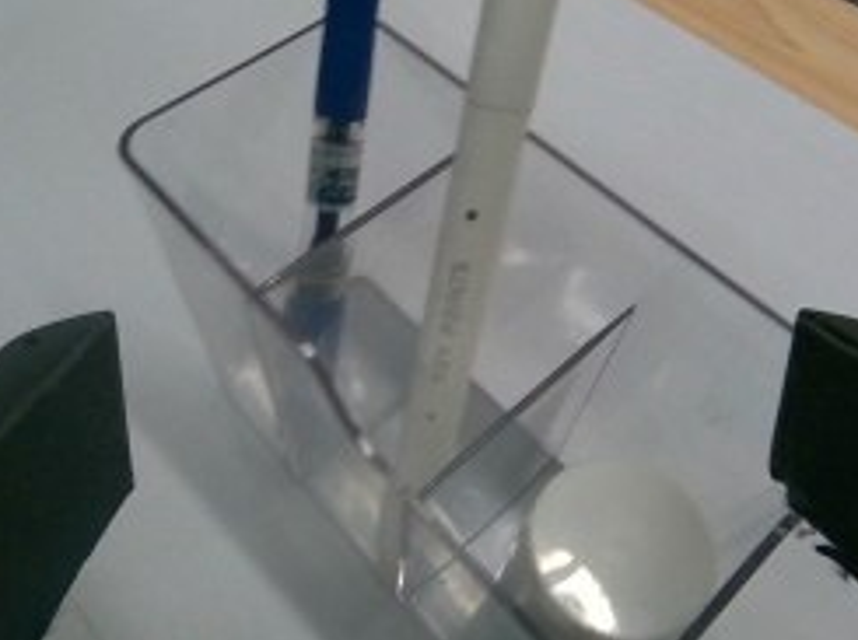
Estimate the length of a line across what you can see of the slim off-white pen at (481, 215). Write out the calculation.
True span ≈ 1.2 cm
Edge pixels: (444, 207), (506, 221)
Span in pixels = √((506 - 444)² + (221 - 207)²) = 64 px
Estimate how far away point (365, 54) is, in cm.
15.5
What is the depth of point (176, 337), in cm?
23.7
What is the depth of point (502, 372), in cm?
22.9
